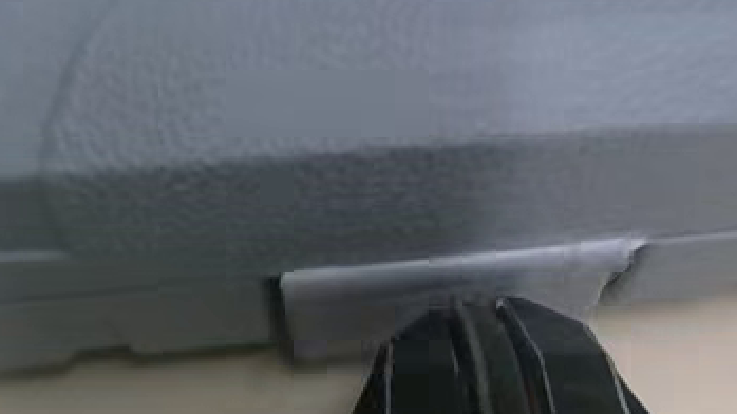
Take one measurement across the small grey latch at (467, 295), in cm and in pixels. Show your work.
True size ≈ 3.7 cm
Edge pixels: (287, 318), (613, 277)
Size in the image = √((613 - 287)² + (318 - 277)²) = 329 px
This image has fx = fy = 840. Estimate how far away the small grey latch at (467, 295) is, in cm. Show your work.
Depth = focal length · true size / size in the image = 840 · 3.7 / 329 = 9.4 cm
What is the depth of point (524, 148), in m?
0.078
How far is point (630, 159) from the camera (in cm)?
8.2
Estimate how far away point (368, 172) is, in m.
0.076
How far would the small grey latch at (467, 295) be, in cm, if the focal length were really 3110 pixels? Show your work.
Depth = focal length · true size / size in the image = 3110 · 3.7 / 329 = 35.0 cm
